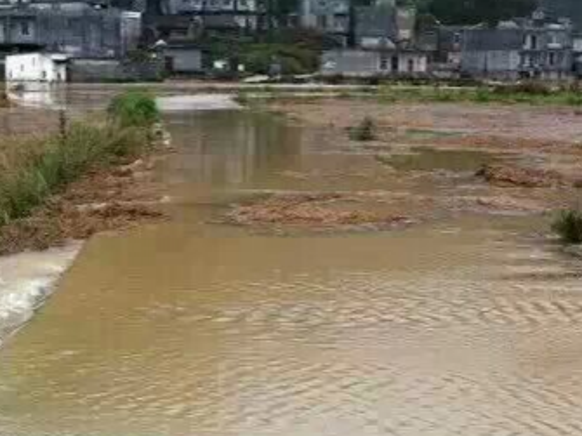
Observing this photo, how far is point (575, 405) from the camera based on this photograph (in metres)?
6.33

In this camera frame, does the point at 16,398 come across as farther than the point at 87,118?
No

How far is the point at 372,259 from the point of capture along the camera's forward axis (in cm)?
1107

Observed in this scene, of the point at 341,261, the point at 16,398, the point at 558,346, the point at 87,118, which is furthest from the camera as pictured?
the point at 87,118

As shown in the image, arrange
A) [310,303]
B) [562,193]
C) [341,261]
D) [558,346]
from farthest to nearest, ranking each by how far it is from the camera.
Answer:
1. [562,193]
2. [341,261]
3. [310,303]
4. [558,346]

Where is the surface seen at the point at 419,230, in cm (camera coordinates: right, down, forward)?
(140, 13, 1310)

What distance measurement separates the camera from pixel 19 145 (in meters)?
21.0

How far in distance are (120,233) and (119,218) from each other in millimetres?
1058

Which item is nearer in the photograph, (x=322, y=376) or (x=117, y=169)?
(x=322, y=376)

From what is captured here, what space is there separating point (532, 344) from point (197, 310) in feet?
8.07

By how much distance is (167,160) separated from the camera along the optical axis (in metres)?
22.0

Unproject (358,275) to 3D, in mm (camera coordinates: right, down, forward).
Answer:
(577, 489, 10216)

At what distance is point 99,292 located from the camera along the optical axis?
365 inches

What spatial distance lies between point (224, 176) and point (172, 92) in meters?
41.2

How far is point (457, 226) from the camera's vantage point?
43.9 feet

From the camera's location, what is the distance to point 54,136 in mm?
20717

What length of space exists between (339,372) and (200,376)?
0.80m

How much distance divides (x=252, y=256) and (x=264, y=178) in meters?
7.92

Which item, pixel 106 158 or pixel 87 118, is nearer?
pixel 106 158

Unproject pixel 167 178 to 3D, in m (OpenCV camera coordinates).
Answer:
(-1.93, -0.63, 18.79)

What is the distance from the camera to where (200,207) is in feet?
49.2

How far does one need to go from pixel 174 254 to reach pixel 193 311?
8.73 feet

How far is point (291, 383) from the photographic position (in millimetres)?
6706
